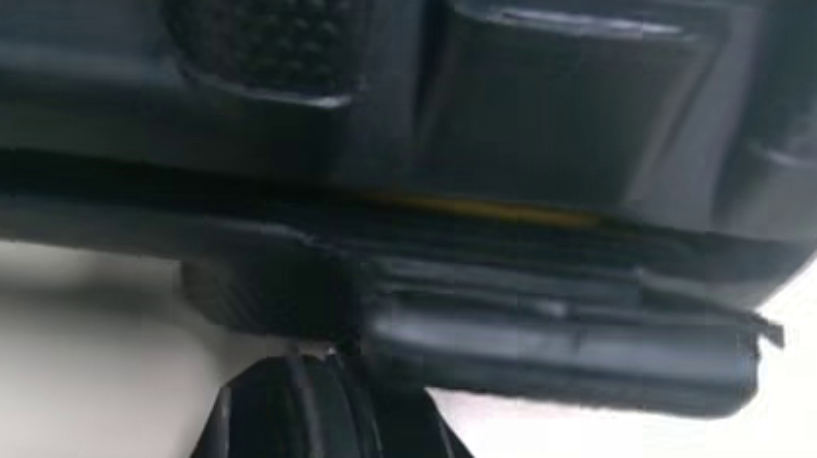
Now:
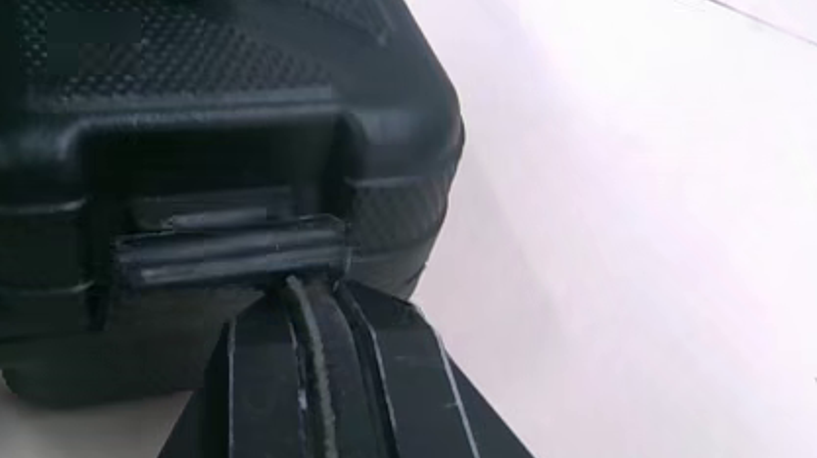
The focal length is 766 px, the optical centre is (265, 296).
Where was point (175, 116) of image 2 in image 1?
moved
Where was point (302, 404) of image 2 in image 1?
on the gripper
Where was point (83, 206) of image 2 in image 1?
moved
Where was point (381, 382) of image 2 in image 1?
on the gripper
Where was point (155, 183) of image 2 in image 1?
moved
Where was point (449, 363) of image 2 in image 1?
on the gripper
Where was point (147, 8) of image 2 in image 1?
out of view
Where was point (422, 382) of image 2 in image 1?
on the gripper
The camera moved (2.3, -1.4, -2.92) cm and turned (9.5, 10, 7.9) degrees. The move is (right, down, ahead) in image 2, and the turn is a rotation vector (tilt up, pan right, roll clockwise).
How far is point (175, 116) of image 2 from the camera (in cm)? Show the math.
Match in image 1: it moved, so can't triangulate
Depth by eye ≈ 8.1 cm
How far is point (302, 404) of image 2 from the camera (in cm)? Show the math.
Match in image 1: it moves with the camera, so can't triangulate
Depth by eye ≈ 6.6 cm
